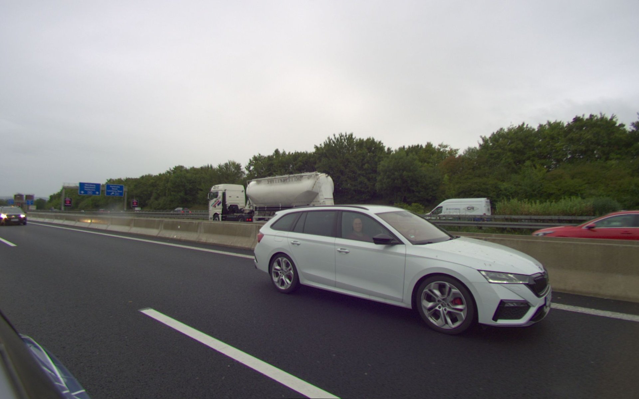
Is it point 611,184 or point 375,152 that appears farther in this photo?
point 375,152

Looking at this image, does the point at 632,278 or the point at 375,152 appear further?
the point at 375,152

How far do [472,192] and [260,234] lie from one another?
1590 inches

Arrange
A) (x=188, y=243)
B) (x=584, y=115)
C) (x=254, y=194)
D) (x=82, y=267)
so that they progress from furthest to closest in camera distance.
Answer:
(x=584, y=115) → (x=254, y=194) → (x=188, y=243) → (x=82, y=267)

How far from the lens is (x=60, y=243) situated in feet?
45.8

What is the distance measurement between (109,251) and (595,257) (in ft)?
42.5

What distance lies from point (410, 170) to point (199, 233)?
3746cm

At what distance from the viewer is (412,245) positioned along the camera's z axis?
464cm

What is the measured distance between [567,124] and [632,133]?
6287mm

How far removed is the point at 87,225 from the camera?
2295cm

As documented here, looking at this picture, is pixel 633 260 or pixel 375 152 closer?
pixel 633 260

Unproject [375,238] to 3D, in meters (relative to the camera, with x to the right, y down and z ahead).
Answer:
(0.89, 0.58, 4.88)

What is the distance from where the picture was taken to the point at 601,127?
3960 cm

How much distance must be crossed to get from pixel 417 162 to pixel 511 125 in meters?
14.7

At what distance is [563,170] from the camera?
38.9 meters

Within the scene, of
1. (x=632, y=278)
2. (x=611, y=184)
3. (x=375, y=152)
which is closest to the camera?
(x=632, y=278)

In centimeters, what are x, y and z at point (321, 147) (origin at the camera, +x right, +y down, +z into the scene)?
(139, -956, 6414)

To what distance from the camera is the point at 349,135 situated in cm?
5881

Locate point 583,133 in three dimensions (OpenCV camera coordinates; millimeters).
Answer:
(31756, -7495, 39204)

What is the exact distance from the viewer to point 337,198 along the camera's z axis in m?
20.3

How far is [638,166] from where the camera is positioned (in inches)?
1340

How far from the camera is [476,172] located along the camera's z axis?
44.7m

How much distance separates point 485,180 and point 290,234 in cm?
4163
